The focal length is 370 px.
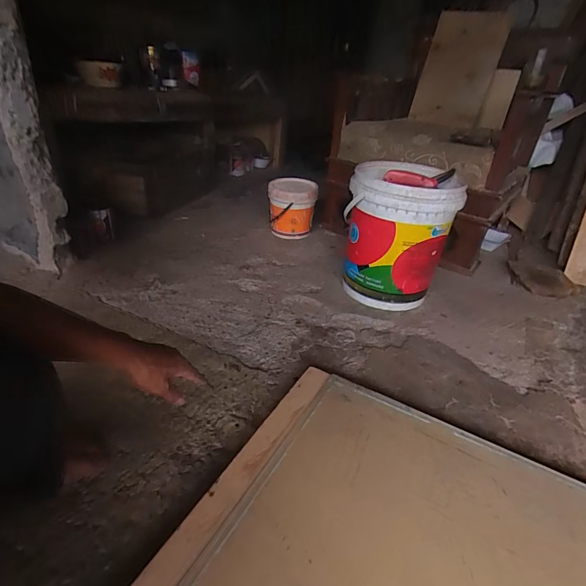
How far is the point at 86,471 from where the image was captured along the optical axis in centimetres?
60.3

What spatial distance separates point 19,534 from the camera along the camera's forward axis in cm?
51.9

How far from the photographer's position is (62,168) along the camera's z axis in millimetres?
1366

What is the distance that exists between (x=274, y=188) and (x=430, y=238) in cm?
68.8

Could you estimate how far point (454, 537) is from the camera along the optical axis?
0.523m

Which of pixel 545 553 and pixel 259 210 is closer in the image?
pixel 545 553

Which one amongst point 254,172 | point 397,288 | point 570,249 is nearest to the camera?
point 397,288

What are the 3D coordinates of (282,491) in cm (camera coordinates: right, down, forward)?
(-1.6, 30.1, 55.8)

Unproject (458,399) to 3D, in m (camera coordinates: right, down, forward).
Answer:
(0.363, 0.233, 0.811)

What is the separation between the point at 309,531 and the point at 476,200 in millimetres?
1093

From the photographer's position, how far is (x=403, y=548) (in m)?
0.504

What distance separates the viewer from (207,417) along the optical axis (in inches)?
28.32

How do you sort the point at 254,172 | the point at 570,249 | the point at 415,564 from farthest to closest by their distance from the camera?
1. the point at 254,172
2. the point at 570,249
3. the point at 415,564

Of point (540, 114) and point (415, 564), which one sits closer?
point (415, 564)

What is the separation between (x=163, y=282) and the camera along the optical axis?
1147 millimetres

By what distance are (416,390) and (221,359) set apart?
44.9 cm

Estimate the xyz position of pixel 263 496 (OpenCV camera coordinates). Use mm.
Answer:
(-45, 305, 550)

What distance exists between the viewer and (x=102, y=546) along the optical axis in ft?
1.701

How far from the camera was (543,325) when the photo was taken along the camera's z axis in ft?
3.584

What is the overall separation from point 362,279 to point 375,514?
2.200 feet

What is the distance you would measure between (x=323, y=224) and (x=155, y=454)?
1.179m

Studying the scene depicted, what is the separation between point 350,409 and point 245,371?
0.259 meters

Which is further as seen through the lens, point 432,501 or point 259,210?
point 259,210
